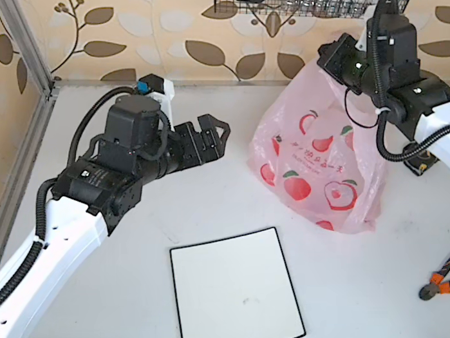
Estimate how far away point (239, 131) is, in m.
0.986
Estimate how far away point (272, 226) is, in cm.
94.8
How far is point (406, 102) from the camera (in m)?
0.615
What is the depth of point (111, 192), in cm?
52.9
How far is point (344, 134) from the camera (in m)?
0.886
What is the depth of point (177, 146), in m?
0.691
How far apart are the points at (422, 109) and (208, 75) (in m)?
0.738
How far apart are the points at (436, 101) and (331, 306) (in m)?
0.448
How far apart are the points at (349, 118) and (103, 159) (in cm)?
38.9
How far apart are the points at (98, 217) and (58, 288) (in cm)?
8.0
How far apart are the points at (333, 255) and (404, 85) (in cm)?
41.1
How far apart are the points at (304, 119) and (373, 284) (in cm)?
35.6
